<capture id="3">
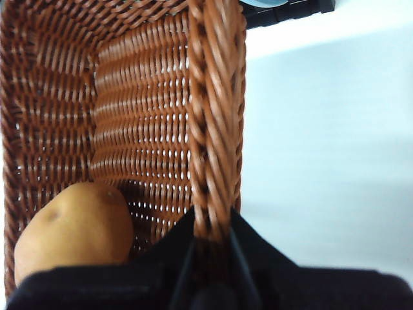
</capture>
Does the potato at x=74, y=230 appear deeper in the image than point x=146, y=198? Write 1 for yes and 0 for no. 0
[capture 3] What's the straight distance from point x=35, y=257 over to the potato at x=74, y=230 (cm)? 2.3 centimeters
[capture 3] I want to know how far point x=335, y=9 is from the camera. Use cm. 37.3 centimeters
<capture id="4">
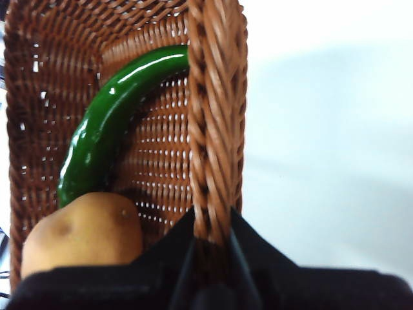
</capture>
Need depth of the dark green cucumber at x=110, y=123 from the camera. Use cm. 18.8 centimeters
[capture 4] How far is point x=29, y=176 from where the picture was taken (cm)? 21.1 centimeters
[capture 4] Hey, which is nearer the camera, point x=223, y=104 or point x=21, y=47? point x=223, y=104
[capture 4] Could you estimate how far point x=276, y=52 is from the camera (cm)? 35.0 centimeters
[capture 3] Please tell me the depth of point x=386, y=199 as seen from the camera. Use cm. 26.3 centimeters
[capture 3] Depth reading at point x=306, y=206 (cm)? 29.8 centimeters
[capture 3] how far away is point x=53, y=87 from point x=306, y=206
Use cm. 25.5 centimeters
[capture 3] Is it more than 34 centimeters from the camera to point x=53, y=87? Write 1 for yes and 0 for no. 0
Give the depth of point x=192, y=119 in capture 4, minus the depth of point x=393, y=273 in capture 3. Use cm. -13.5 centimeters
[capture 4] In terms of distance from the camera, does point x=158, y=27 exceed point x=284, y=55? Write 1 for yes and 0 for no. 0
